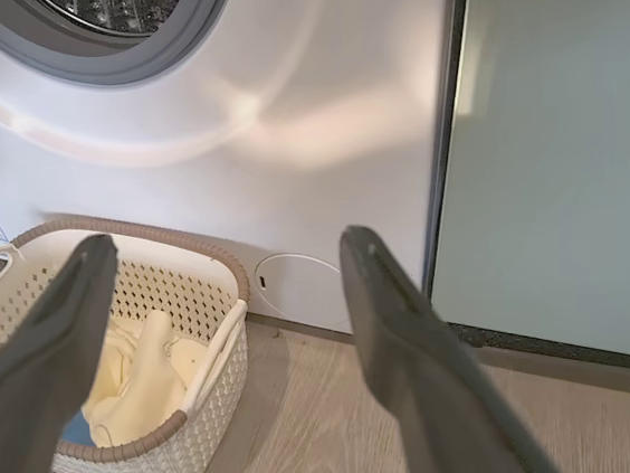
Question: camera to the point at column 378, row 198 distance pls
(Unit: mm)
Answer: 459 millimeters

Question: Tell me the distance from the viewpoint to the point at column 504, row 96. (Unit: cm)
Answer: 37.0 centimeters

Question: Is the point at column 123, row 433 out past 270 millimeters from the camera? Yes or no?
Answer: yes

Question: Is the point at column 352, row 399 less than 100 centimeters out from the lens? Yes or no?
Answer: yes

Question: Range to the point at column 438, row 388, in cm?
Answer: 7.7 centimeters

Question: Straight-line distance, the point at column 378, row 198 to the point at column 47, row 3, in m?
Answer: 0.368 meters

